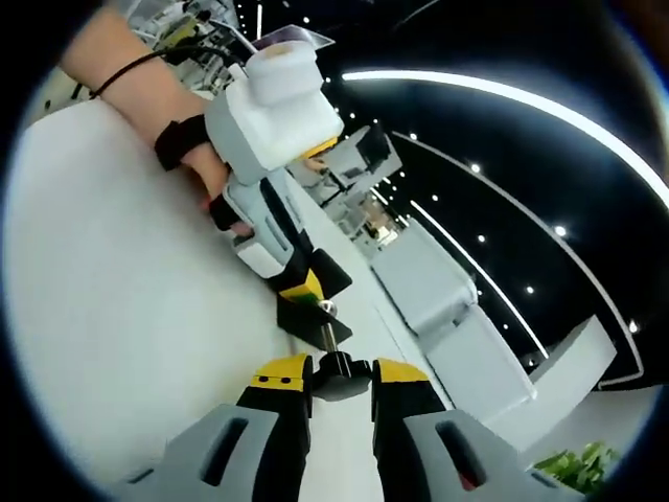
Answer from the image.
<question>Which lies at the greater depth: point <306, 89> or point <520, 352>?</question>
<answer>point <520, 352></answer>
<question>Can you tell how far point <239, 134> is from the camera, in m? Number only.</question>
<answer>0.09</answer>
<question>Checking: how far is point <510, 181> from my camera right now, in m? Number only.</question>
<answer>2.38</answer>
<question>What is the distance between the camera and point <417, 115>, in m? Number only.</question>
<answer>3.32</answer>
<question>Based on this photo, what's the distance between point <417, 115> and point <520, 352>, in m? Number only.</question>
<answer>5.50</answer>
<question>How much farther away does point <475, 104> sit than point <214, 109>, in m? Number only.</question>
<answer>1.95</answer>
